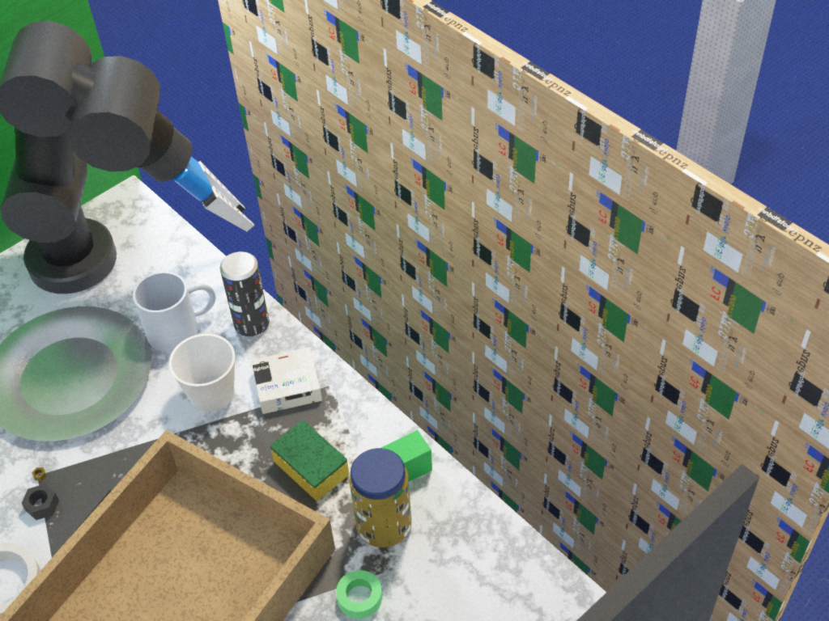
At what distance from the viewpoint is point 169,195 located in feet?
10.725

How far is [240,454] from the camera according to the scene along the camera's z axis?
62.78 inches

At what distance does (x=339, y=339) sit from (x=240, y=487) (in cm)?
85.0

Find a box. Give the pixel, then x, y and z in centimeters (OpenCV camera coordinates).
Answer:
[286, 380], at (-17.8, 9.7, 163.5)

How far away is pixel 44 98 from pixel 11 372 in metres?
0.416

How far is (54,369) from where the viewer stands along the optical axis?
169.7 cm

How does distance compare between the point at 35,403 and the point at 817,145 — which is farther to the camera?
the point at 817,145

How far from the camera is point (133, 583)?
1.475m

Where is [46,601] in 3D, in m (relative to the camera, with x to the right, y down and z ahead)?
(-0.446, 0.353, 1.426)

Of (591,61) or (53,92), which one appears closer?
(53,92)

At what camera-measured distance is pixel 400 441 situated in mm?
1539

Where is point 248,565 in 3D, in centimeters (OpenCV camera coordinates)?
(-21.0, 32.2, 148.4)

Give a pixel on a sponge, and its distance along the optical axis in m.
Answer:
(310, 460), 1.538 m

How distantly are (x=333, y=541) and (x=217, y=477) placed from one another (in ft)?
0.570

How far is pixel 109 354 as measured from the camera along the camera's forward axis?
1710 millimetres

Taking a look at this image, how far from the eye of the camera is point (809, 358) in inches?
50.40

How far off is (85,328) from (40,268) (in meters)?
0.128

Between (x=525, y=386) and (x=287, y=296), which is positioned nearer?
(x=525, y=386)

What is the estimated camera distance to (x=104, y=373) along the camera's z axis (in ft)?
5.540
